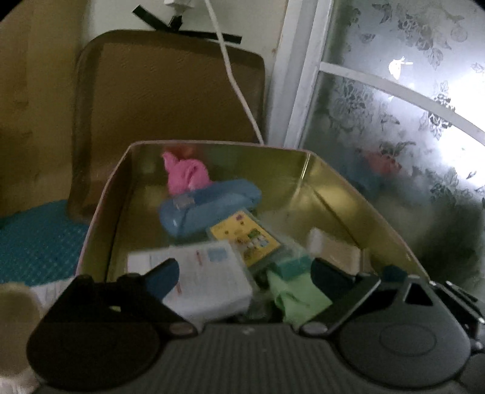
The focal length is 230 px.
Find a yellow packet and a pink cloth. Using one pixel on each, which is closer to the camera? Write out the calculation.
Yellow packet: at (245, 236), depth ≈ 22.3 cm
Pink cloth: at (185, 176), depth ≈ 27.3 cm
Compare the depths: 22.3 < 27.3
Answer: yellow packet
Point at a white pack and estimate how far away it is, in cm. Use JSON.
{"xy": [209, 279], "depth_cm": 15.1}
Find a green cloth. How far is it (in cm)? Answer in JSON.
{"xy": [297, 300], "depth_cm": 17.1}
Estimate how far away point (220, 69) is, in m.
0.326
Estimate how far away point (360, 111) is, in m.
0.354
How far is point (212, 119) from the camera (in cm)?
36.8
